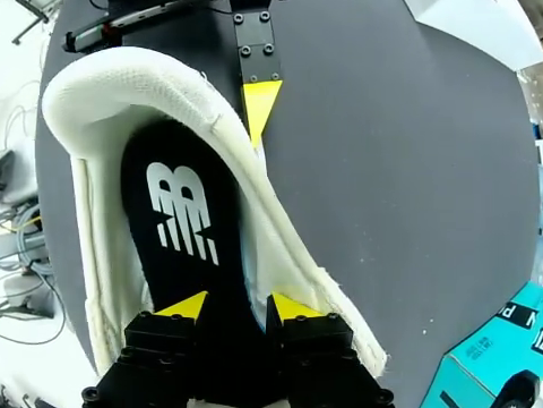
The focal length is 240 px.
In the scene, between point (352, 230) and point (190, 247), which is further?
point (352, 230)

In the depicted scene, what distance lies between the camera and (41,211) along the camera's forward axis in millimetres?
141

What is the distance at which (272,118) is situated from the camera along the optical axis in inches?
6.20

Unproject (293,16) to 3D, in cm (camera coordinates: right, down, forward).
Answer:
(2.4, -15.5, 15.4)

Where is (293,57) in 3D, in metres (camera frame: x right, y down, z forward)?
(0.020, -0.110, 0.156)

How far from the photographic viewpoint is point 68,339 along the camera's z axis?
0.728 metres

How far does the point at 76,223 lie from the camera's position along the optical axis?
0.146 metres

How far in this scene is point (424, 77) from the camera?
0.169m

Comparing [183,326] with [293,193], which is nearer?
[183,326]

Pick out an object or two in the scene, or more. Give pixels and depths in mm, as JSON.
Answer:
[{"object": "black insole", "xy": [183, 213], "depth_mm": 119}]

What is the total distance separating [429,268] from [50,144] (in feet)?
1.176

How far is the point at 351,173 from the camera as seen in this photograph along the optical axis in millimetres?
165

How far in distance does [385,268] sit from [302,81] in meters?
0.156

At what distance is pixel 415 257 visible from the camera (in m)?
0.177

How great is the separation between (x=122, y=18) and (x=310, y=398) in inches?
8.02

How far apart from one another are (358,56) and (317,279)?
174mm

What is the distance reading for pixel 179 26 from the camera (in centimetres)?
14.4
